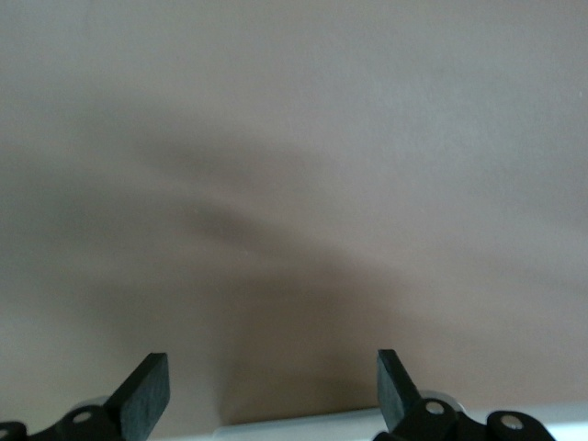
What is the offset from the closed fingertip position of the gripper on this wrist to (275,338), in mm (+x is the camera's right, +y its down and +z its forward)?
(-13, 60, 217)

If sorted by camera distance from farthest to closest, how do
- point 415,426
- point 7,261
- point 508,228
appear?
point 7,261 > point 508,228 > point 415,426

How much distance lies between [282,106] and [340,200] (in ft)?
0.33

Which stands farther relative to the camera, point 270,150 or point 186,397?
point 186,397

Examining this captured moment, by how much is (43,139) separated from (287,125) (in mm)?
230

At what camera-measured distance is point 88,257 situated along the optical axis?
36.4 centimetres

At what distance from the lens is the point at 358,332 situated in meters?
0.38

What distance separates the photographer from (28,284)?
0.38 meters

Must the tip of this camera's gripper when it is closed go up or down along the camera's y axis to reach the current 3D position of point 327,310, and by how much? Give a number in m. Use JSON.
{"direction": "down", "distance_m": 0.027}

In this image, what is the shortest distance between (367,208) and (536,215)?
0.16 meters

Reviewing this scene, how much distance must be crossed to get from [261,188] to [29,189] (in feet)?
0.75

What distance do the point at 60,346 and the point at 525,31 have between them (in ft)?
1.81

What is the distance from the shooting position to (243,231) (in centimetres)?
35.0

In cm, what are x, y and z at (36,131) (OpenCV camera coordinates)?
(-24.4, -8.7, 33.0)

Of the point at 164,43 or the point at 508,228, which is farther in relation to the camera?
the point at 508,228

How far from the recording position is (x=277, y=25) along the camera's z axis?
29.8 centimetres

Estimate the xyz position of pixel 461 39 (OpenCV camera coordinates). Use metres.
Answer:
(0.138, -0.155, 0.295)

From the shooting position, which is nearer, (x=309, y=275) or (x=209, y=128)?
(x=209, y=128)

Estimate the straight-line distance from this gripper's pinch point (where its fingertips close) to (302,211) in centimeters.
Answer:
19.3

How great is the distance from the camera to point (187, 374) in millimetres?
399

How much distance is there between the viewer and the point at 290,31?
0.30 metres

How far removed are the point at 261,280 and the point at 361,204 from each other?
12.6cm

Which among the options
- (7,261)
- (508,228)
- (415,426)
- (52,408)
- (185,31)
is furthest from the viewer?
(52,408)

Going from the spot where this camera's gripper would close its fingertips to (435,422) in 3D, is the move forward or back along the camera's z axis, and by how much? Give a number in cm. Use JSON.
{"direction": "back", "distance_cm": 6.7}

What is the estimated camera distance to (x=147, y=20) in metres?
0.30

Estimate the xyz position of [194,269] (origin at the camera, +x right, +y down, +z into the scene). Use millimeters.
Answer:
(-105, 46, 363)

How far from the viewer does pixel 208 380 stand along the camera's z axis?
1.314ft
